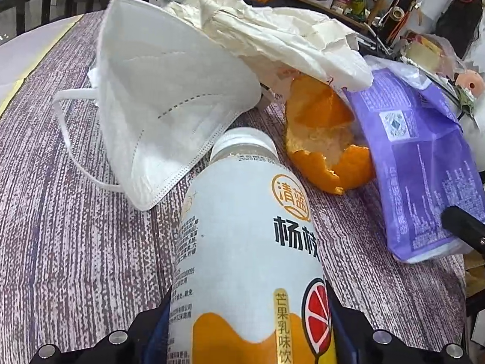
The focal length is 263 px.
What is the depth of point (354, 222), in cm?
19.6
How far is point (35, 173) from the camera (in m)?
0.137
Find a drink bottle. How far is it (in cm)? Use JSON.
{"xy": [250, 296], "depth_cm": 7.5}
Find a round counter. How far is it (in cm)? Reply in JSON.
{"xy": [50, 231], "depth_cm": 12.2}
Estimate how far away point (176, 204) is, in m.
0.159
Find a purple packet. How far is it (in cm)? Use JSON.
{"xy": [422, 162], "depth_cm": 15.6}
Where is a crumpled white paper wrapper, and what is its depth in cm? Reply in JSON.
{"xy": [272, 29], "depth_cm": 11.8}
